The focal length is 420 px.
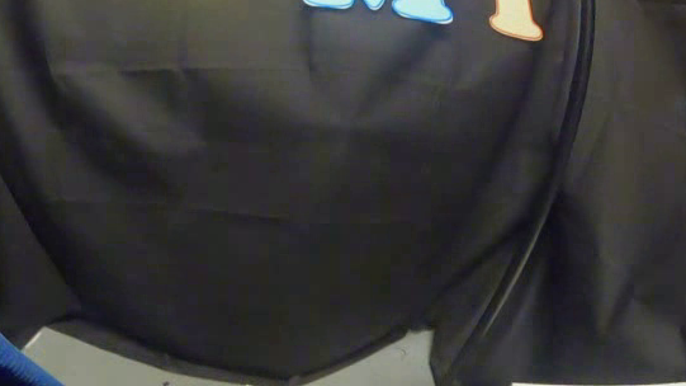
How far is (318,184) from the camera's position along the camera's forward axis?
95.6cm

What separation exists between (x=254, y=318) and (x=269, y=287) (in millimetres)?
125

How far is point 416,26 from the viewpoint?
2.919ft

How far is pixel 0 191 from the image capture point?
795 mm

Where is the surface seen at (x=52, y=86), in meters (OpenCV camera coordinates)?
(-0.668, -0.323, 0.766)

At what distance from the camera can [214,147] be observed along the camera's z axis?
0.89 metres

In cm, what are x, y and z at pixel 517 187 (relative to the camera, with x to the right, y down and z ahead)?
(51.4, -3.3, 110.4)

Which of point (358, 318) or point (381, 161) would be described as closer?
point (381, 161)

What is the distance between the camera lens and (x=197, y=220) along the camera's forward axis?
0.93m

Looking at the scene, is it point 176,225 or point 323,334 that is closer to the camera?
point 176,225

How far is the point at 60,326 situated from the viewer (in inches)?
38.86

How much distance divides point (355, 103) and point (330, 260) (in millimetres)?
450

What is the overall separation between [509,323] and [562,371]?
0.32m

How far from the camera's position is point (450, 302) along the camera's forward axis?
4.049ft

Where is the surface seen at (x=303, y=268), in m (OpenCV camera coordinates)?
(-0.098, 0.220, 1.028)

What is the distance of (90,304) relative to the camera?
97.2 centimetres

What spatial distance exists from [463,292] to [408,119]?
0.65 metres

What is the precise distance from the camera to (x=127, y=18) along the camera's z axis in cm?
76.3

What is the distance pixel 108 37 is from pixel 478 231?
111.5 centimetres

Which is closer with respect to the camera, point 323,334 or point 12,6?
point 12,6

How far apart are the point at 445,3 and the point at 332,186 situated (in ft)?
1.97
